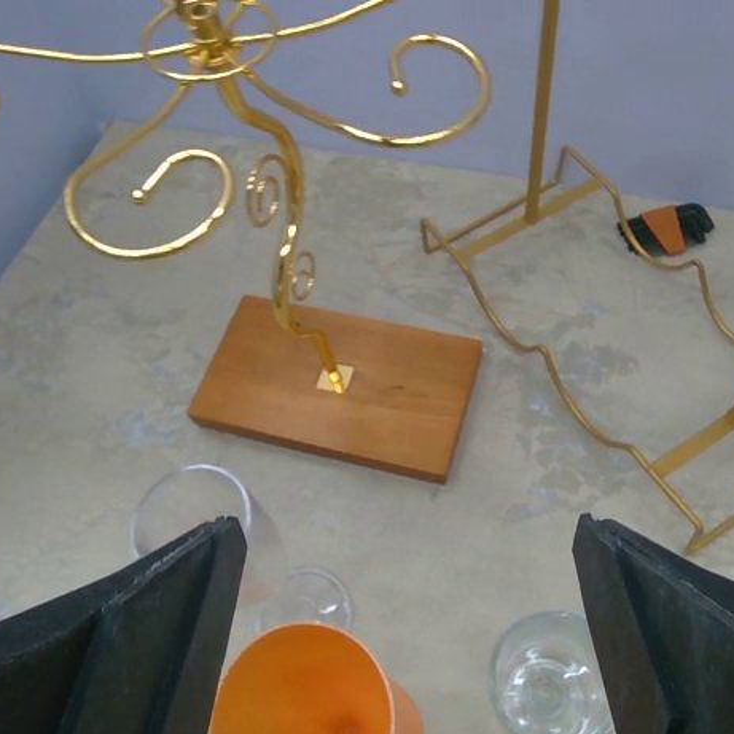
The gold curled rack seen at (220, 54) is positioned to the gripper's left.
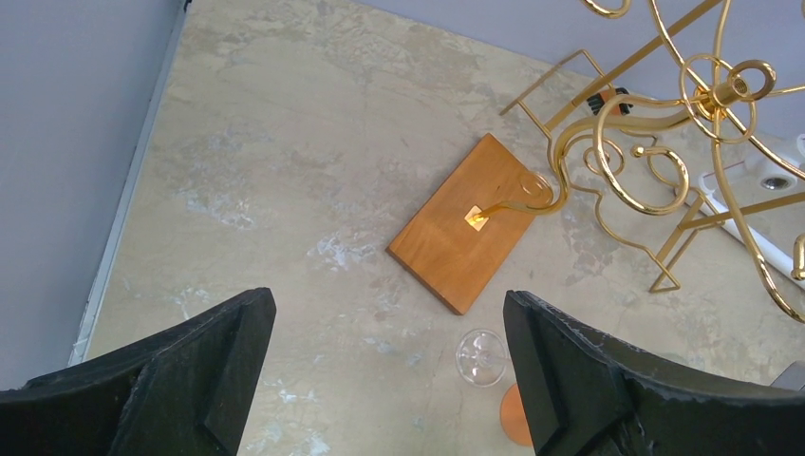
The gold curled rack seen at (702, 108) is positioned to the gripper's right.
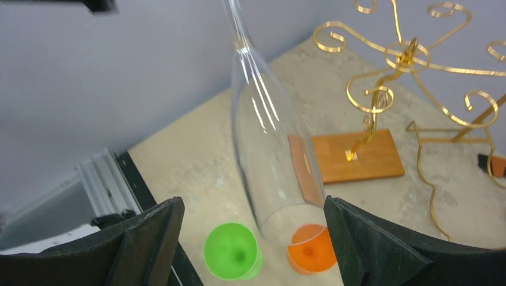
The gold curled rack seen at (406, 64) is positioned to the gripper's right.
